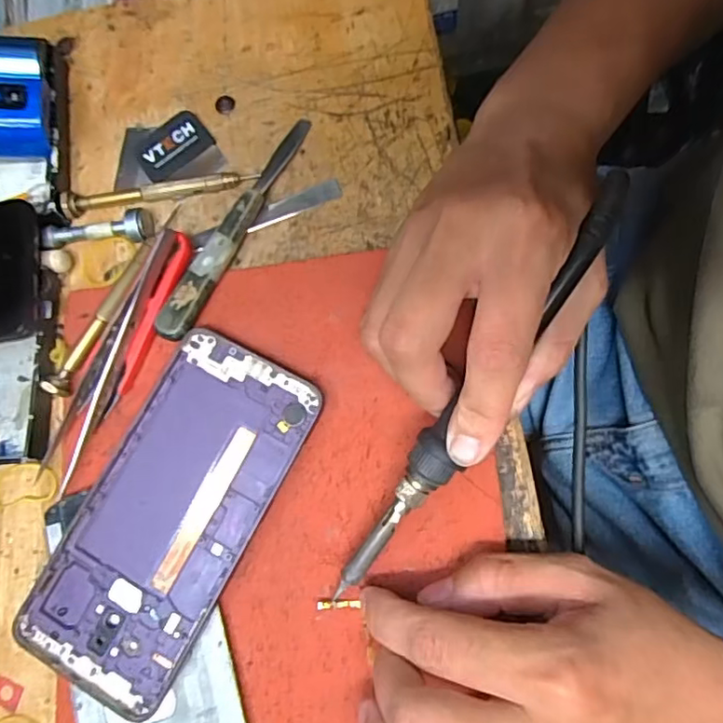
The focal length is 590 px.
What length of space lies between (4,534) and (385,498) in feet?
0.60

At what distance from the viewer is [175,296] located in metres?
0.28

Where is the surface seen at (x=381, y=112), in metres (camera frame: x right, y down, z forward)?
(0.010, -0.130, 0.308)

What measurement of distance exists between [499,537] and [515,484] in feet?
0.08

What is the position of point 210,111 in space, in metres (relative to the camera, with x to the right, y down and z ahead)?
(-0.082, -0.135, 0.318)

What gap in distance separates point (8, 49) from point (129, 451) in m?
0.22

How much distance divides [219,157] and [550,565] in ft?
0.83

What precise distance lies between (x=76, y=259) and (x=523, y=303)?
0.23 meters

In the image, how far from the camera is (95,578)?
25.9 cm

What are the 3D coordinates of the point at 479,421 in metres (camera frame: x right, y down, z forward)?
(0.043, 0.022, 0.217)

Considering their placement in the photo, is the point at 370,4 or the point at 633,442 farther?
the point at 633,442

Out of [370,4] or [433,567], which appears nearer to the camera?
[433,567]

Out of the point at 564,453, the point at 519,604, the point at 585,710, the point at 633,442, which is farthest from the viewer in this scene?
the point at 564,453

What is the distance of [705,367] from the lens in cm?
30.4

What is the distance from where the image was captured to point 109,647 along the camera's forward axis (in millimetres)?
252

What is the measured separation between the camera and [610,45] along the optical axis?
0.26 metres

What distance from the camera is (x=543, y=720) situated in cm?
19.1

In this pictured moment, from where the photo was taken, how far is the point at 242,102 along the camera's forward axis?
318 millimetres

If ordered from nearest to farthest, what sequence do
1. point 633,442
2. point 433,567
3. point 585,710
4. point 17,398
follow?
point 585,710, point 433,567, point 17,398, point 633,442

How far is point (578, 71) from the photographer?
0.848 feet

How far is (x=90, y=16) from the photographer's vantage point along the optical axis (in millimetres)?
337

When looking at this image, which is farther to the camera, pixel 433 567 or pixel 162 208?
pixel 162 208

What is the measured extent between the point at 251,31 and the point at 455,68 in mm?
243
